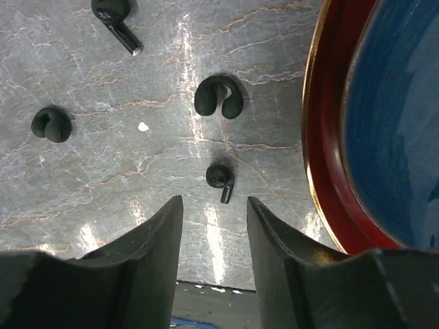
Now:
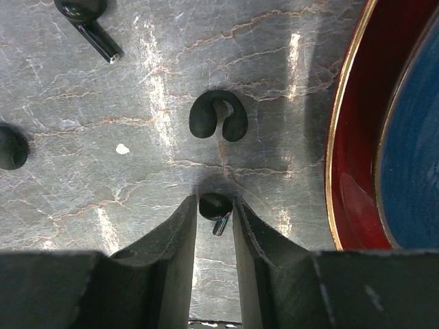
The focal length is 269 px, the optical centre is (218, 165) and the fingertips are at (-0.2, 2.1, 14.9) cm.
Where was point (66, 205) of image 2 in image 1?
[99, 175]
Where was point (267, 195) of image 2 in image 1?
[263, 169]
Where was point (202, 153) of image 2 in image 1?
[207, 131]
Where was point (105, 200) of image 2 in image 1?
[130, 171]
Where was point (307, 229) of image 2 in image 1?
[300, 202]
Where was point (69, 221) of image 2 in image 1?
[101, 189]
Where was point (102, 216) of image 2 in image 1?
[127, 185]
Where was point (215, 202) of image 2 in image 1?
[220, 172]
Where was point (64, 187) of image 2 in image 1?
[98, 159]
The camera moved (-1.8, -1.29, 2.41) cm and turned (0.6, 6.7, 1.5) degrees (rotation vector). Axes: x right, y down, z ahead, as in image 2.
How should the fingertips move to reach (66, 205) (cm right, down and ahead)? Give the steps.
Match in image 1: (99, 175)
Lens distortion: small
With the camera's turn undone = (99, 175) rotated by (-0.6, -6.7, -1.5) degrees = (59, 182)
Parallax in y = 182 − 205 = -23 px
Pixels from centre = 182 − 165 = 17 px
Depth = (focal length × move down − pixels from centre × move ahead) ÷ parallax = (269 × (-1.29) − 17 × 2.41) ÷ (-23) = (-347.01 − 40.97) ÷ (-23) = -387.98 ÷ (-23) = 16.9 cm
Right of the camera = (x − centre x) × depth ÷ focal length = (66 − 218) × 16.9 ÷ 269 = -9.5 cm
Down from the camera = (y − centre y) × depth ÷ focal length = (205 − 165) × 16.9 ÷ 269 = 2.5 cm
From the fingertips = (right, down, depth) − fingertips = (-9.5, 2.5, 16.9) − (-0.2, 2.1, 14.9) = (-9.3, 0.4, 2.0) cm
If I closed now, would that point be between the fingertips? no
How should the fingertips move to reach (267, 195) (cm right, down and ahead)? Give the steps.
Match in image 1: (263, 169)
Lens distortion: small
With the camera's turn undone = (263, 169) rotated by (-0.6, -6.7, -1.5) degrees = (231, 171)
Parallax in x = 231 − 267 = -36 px
Pixels from centre = 231 − 218 = 13 px
Depth = (focal length × move right − pixels from centre × move ahead) ÷ parallax = (269 × (-1.8) − 13 × 2.41) ÷ (-36) = (-484.2 − 31.33) ÷ (-36) = -515.53 ÷ (-36) = 14.3 cm
Right of the camera = (x − centre x) × depth ÷ focal length = (267 − 218) × 14.3 ÷ 269 = 2.6 cm
Down from the camera = (y − centre y) × depth ÷ focal length = (195 − 165) × 14.3 ÷ 269 = 1.6 cm
From the fingertips = (right, down, depth) − fingertips = (2.6, 1.6, 14.3) − (-0.2, 2.1, 14.9) = (2.8, -0.5, -0.6) cm
If I closed now, would that point be between the fingertips? maybe
